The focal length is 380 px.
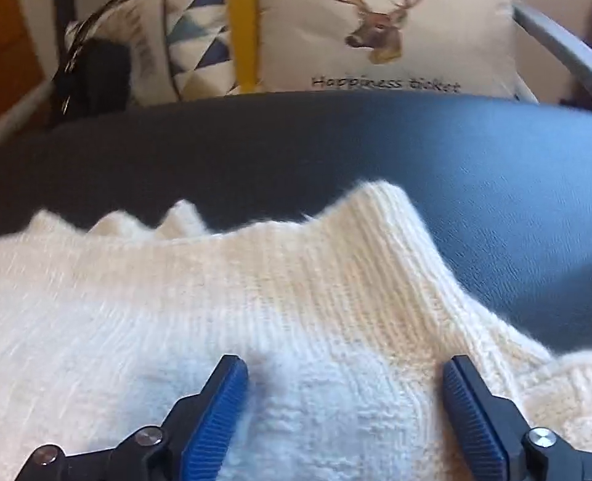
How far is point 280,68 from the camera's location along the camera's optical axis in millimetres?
672

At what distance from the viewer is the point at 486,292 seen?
15.7cm

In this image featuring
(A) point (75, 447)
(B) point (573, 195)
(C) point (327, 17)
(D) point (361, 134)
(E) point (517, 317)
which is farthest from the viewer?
(C) point (327, 17)

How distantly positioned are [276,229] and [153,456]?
0.388 ft

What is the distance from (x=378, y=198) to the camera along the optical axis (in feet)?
0.532

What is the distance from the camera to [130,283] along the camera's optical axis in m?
0.163

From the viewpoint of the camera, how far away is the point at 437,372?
109mm

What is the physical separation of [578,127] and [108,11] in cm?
93.9

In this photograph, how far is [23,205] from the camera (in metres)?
0.308

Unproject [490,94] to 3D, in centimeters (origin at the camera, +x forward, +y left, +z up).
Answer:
(59.9, -35.0, 27.8)

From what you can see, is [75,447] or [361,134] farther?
[361,134]

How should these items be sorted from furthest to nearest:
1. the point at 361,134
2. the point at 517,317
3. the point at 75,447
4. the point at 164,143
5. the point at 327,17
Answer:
the point at 327,17, the point at 164,143, the point at 361,134, the point at 517,317, the point at 75,447

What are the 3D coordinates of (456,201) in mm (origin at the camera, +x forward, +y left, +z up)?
(202, -91, 23)

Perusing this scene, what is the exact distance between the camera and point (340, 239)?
0.520 ft

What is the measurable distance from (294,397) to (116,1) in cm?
96.0

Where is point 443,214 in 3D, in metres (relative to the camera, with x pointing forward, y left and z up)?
(0.197, -0.080, 0.015)

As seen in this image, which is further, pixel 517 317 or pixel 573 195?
pixel 573 195

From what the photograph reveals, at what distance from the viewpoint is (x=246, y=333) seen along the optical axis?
0.441ft

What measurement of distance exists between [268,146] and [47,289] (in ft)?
0.593

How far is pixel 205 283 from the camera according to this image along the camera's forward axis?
15.7 cm

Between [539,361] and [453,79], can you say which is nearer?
[539,361]

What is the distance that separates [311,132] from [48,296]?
21.0 cm

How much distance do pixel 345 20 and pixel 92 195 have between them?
1.737 feet
